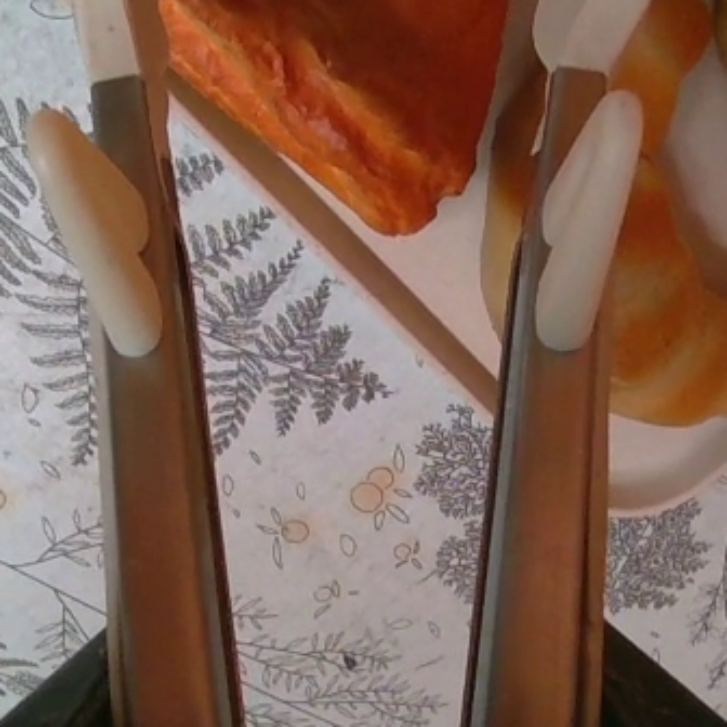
Which way should the gripper move sideways to get away from the curved golden roll at pixel (x=699, y=332), left or right?
left
After the gripper moves 50 millimeters in its pointing direction, are the fingertips short of the point level with the curved golden roll at pixel (x=699, y=332)?
yes
